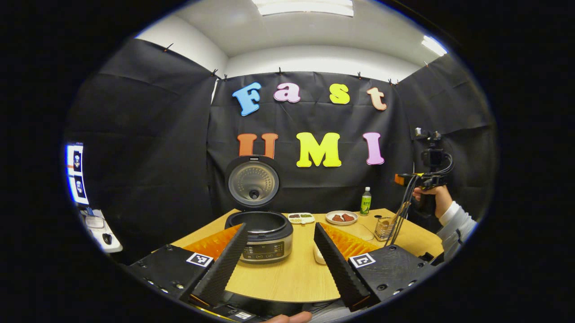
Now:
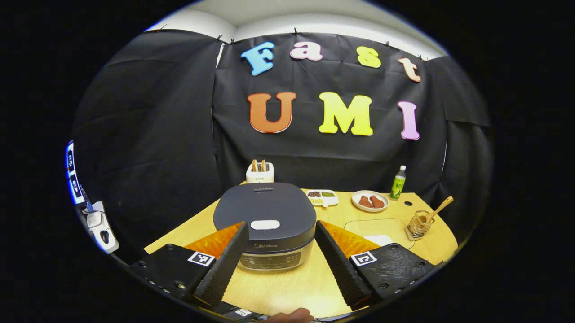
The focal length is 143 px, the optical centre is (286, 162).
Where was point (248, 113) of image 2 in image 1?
[237, 151]
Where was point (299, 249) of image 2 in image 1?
[285, 237]
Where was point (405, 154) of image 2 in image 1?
[373, 176]
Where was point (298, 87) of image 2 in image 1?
[279, 128]
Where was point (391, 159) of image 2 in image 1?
[359, 183]
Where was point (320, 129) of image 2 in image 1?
[298, 164]
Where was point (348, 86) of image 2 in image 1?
[320, 125]
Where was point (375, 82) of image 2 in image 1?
[344, 118]
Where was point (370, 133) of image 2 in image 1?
[339, 164]
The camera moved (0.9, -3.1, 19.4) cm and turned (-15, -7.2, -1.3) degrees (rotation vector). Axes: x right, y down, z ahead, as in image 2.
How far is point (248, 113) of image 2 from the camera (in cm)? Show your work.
Same point in image 1: (237, 151)
Lens distortion: too large to triangulate
Estimated depth: about 93.7 cm
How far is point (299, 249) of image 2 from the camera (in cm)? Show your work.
Same point in image 1: (285, 237)
Lens distortion: too large to triangulate
Estimated depth: about 21.7 cm
